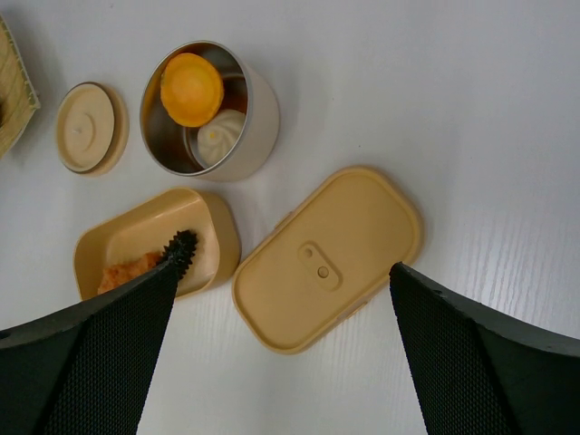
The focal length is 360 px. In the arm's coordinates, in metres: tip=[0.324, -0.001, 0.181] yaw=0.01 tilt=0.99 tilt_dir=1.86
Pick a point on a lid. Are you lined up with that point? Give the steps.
Lid: pixel (327, 258)
Going straight down, the gripper lands at: (357, 255)
Gap right in the picture ≈ -0.026 m
Gap up in the picture ≈ -0.004 m
Picture right, in the arm's axes = (cos(yaw), sin(yaw)) = (cos(0.01), sin(0.01)) = (1.000, 0.010)
Picture up, in the arm's axes = (-sin(yaw), cos(yaw)) = (-0.010, 1.000)
Move = gap right × picture right + gap up × picture up = -0.026 × (1.000, 0.010) + (-0.004) × (-0.010, 1.000) = (-0.026, -0.004) m
Goal = tip + move = (0.324, -0.001) + (-0.026, -0.004) = (0.298, -0.005) m
Distance to move = √((-0.026)² + (-0.004)²) = 0.026 m
Lined up (within 0.02 m)? 0.026 ≥ 0.02, so no
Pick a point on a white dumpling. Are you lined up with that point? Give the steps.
White dumpling: pixel (218, 135)
Going straight down, the gripper lands at: (357, 255)
Gap right in the picture ≈ -0.114 m
Gap up in the picture ≈ 0.104 m
Picture right, in the arm's axes = (cos(yaw), sin(yaw)) = (cos(0.01), sin(0.01)) = (1.000, 0.010)
Picture up, in the arm's axes = (-sin(yaw), cos(yaw)) = (-0.010, 1.000)
Move = gap right × picture right + gap up × picture up = -0.114 × (1.000, 0.010) + 0.104 × (-0.010, 1.000) = (-0.115, 0.103) m
Goal = tip + move = (0.324, -0.001) + (-0.115, 0.103) = (0.209, 0.102) m
Distance to move = √((-0.115)² + 0.103²) = 0.154 m
Lined up (within 0.02 m)? 0.154 ≥ 0.02, so no
